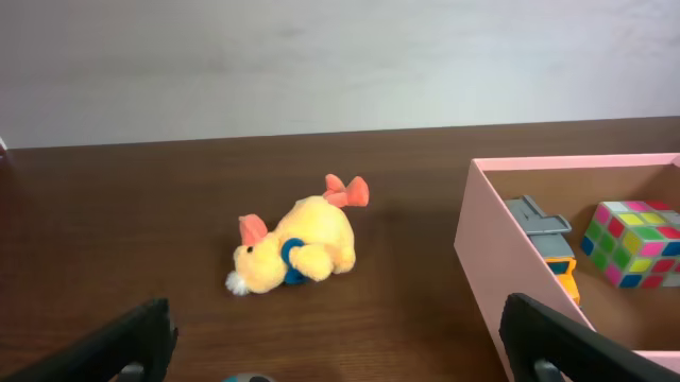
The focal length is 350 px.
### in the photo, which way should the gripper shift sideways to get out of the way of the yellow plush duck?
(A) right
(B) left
(A)

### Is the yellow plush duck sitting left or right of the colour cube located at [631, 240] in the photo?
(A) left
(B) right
(A)

